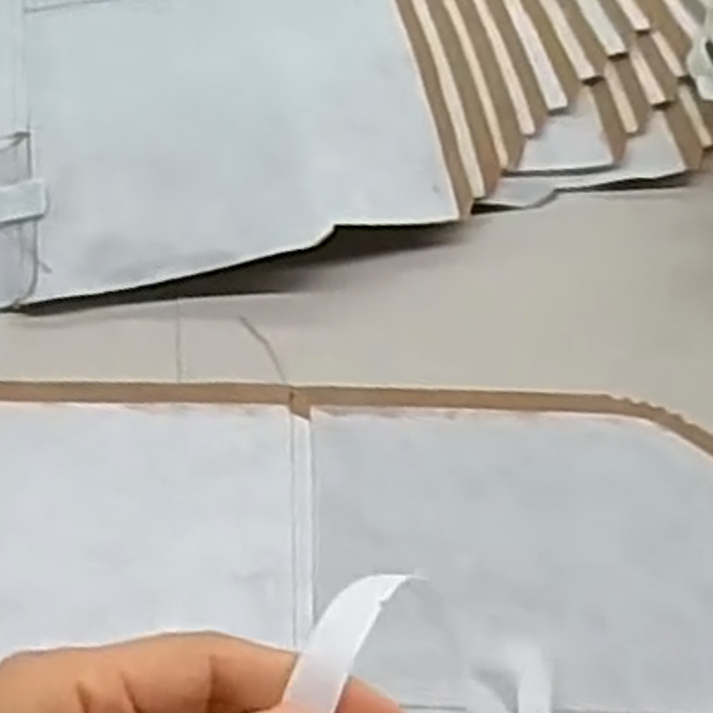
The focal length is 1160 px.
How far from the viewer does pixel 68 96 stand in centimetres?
55.9

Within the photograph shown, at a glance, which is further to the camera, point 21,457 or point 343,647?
point 21,457

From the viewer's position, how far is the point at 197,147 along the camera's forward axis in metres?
0.540

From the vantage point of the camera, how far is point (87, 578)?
44.2cm

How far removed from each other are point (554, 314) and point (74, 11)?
0.295m

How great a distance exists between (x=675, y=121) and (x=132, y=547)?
1.100 feet

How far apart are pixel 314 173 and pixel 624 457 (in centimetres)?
18.3

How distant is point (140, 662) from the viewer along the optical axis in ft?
0.864

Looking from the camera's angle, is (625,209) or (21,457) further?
(625,209)

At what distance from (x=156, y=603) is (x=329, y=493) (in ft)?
0.266

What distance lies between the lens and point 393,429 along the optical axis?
0.491 m

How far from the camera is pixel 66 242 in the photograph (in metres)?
0.522

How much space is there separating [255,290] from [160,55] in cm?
13.8

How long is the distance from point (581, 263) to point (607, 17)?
0.154m

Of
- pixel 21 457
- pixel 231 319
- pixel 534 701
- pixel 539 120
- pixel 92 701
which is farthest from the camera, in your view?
pixel 539 120

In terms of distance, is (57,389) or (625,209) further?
(625,209)

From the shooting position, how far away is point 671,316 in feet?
1.761

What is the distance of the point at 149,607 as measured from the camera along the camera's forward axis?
439mm

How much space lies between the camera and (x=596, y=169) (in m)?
0.572

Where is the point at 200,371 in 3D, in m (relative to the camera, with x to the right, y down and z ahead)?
(-0.068, 0.006, 0.505)

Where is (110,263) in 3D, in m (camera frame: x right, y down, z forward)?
(-0.112, -0.043, 0.519)

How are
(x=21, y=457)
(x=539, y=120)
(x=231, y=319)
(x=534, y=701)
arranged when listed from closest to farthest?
1. (x=534, y=701)
2. (x=21, y=457)
3. (x=231, y=319)
4. (x=539, y=120)

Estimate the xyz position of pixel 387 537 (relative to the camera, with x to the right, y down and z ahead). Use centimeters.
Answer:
(1.1, 6.9, 46.1)
